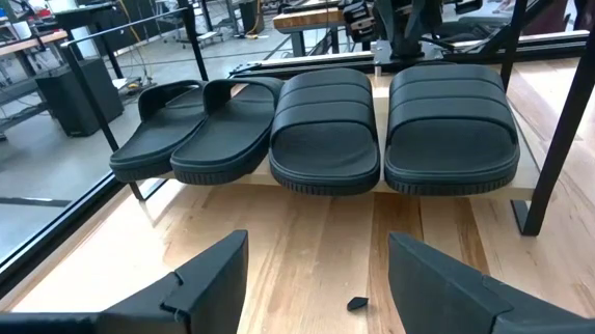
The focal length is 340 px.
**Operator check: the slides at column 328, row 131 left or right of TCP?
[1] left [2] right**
2

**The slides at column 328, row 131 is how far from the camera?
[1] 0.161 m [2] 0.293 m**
2

